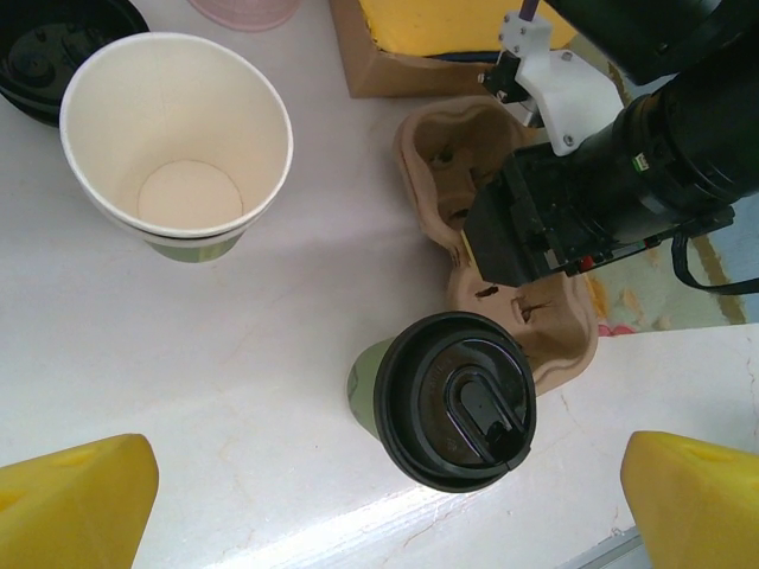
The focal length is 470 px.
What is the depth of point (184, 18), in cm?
32.5
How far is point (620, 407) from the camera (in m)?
0.41
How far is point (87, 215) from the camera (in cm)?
28.5
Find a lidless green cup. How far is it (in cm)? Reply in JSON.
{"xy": [178, 130], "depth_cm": 25.5}
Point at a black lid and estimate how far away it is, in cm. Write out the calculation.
Location: (454, 388)
Edge pixels: (455, 312), (455, 491)
Size in the image = 491 - 312 = 179 px
True size ~ 8.7 cm
Depth = focal length * true size / size in the image = 470 * 8.7 / 179 = 22.8 cm
